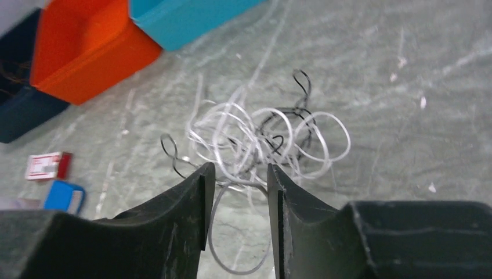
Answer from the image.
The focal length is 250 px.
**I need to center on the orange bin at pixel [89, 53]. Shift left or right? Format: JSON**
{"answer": "left"}

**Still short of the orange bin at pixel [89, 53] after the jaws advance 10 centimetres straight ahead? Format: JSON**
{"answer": true}

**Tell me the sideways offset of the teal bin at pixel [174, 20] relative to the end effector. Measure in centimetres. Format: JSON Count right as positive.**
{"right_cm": -8.5}

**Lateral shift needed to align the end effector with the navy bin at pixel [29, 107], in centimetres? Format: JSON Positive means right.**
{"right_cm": -33.0}

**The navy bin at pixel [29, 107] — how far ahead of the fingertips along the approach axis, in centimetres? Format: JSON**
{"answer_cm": 19.7}

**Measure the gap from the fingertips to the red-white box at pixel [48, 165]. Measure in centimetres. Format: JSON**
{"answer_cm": 34.3}

